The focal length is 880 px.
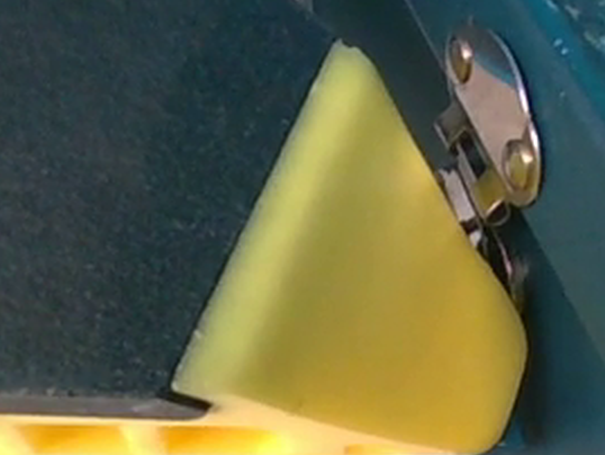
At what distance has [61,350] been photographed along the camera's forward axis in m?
0.064

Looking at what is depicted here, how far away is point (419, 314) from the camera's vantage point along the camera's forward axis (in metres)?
0.081

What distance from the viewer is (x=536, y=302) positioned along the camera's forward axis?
92 mm

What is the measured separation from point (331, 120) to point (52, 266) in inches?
1.02

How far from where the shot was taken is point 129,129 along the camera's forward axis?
72mm

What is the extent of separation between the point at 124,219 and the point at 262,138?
0.013m

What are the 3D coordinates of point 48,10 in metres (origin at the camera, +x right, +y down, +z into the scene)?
(-0.019, -0.016, 0.075)

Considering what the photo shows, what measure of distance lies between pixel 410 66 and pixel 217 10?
47 mm

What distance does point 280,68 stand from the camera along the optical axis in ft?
0.257

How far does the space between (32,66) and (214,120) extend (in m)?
0.014

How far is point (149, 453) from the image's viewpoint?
7.9 centimetres

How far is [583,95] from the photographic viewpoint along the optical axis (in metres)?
0.074

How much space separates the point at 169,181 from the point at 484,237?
3.9 centimetres

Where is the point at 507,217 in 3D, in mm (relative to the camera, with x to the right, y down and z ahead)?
(22, -1, 92)

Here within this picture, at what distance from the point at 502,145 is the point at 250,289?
3.0 centimetres

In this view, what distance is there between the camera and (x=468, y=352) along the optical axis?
8.5 cm

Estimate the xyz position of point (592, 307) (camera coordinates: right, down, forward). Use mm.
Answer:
(25, 7, 73)

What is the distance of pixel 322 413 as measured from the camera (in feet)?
0.233
